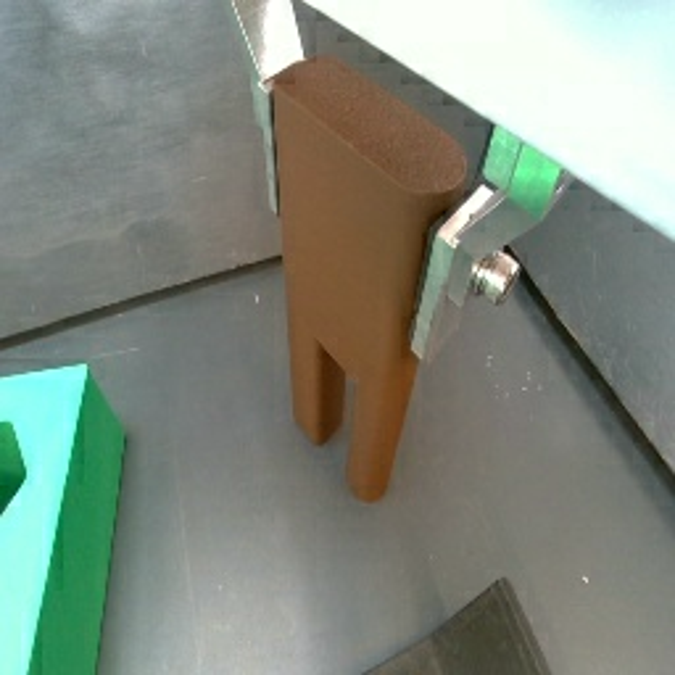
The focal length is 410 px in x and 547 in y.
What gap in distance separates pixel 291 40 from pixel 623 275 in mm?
225

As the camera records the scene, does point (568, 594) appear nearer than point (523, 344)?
Yes

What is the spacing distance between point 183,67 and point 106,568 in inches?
9.24

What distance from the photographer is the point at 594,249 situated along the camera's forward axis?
26.3 centimetres

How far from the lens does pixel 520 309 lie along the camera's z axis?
28.8 cm

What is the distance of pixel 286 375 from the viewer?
26.1cm

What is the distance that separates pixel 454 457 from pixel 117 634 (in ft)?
0.60

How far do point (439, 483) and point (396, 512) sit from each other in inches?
1.08

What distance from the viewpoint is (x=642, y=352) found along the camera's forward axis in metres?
0.23

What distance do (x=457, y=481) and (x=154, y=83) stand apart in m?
0.27

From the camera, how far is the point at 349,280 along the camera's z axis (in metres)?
0.15

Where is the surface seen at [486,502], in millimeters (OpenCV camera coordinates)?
(84, 65, 220)

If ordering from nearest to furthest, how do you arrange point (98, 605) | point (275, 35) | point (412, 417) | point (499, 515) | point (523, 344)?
point (275, 35) → point (98, 605) → point (499, 515) → point (412, 417) → point (523, 344)

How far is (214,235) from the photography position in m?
0.29

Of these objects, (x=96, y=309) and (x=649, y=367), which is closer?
(x=649, y=367)

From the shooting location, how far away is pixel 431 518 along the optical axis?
21.6cm

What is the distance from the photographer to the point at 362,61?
0.990ft

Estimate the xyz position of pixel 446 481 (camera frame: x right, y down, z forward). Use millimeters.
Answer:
(64, 58, 226)

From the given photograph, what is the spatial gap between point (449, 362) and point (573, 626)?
4.81 inches

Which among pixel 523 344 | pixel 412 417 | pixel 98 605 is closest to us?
pixel 98 605

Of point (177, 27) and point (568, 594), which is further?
point (177, 27)

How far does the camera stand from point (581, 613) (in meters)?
0.19

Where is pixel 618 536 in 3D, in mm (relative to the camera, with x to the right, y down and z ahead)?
(149, 76, 211)
